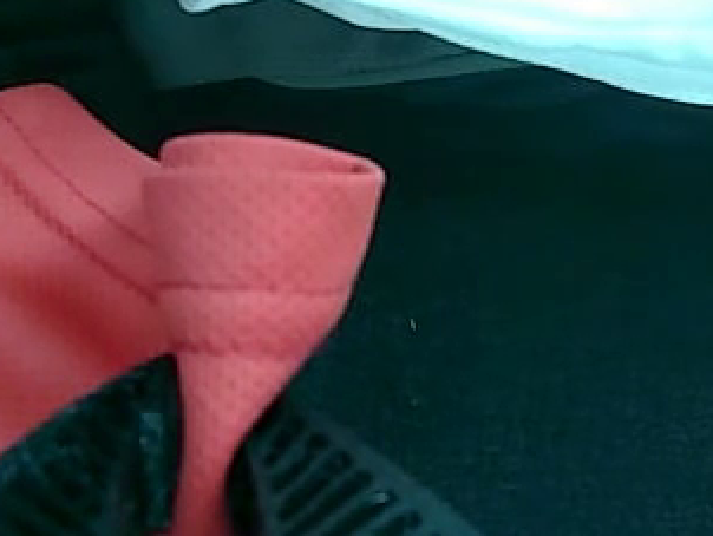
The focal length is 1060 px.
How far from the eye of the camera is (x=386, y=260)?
20.2 centimetres

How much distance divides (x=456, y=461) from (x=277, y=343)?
9.6 cm

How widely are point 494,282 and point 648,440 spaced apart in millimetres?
46

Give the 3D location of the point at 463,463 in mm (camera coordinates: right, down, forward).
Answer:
(21, 38, 211)

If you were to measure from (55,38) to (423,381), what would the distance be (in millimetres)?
93

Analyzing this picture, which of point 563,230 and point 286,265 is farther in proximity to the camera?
point 563,230

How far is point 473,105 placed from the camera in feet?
0.655

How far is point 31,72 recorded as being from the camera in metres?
0.182

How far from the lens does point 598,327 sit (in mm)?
212

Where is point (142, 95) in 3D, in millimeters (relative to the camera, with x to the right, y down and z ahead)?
(-38, -31, 188)

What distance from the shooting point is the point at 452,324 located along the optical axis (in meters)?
0.206

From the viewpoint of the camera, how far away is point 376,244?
0.201 meters

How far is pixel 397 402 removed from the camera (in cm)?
20.6

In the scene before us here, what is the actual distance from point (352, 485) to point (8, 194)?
83 mm

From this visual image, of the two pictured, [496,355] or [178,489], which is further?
[496,355]

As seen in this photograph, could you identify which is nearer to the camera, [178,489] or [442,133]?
[178,489]

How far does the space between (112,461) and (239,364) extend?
19 millimetres

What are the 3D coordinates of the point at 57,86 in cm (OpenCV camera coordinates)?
(-5.2, -3.2, 18.3)

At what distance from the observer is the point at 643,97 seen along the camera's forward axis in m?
0.206

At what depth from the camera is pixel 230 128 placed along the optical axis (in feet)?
0.622
